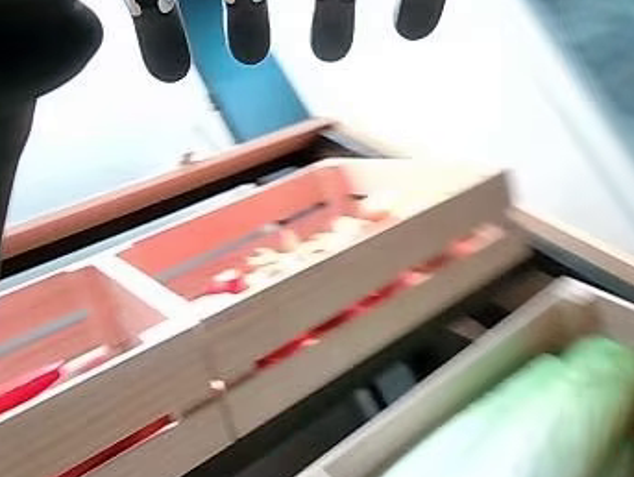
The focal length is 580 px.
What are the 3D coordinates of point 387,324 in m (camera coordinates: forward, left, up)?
(0.586, -0.069, -0.086)

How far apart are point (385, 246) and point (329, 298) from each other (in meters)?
0.080

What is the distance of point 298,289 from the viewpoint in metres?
0.515

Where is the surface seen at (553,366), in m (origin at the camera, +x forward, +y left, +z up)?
(0.464, -0.181, -0.099)

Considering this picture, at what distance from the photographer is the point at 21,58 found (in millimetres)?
56

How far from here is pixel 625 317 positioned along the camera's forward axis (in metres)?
0.524

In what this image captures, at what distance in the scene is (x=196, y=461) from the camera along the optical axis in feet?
1.546

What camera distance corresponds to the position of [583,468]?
39.6 cm

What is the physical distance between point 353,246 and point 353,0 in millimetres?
386

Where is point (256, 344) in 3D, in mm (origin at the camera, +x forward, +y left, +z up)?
(496, 52, -91)

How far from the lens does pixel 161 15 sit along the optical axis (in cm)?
15.7

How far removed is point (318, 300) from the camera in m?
0.532

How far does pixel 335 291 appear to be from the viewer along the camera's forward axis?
54.2 cm

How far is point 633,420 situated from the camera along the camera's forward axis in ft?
1.384
